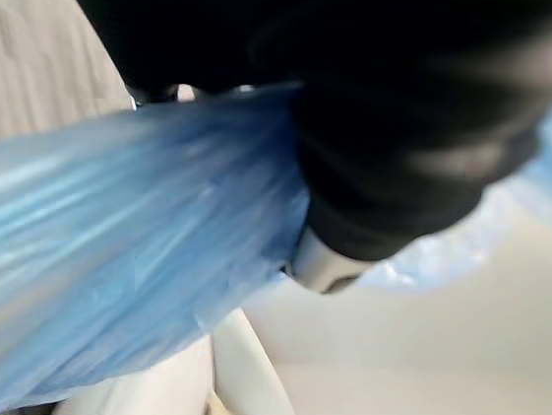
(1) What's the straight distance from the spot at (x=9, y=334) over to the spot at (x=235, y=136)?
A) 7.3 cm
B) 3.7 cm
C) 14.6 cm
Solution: A
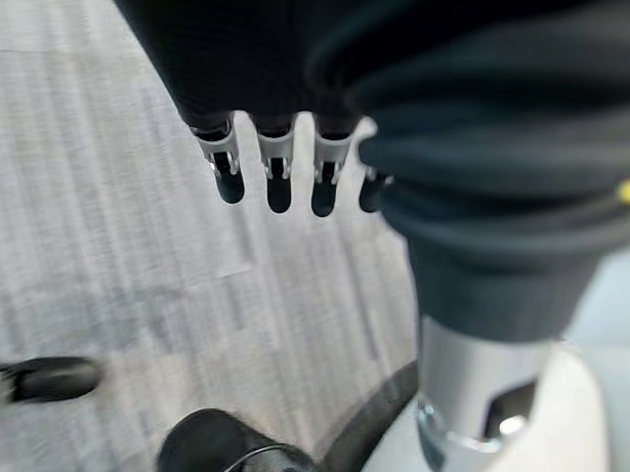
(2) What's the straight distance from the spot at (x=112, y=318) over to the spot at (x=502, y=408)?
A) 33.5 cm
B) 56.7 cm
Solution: B
